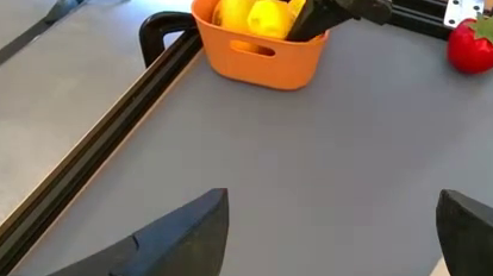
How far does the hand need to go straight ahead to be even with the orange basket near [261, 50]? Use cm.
About 30.6 centimetres.
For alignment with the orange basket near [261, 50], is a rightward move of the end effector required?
no
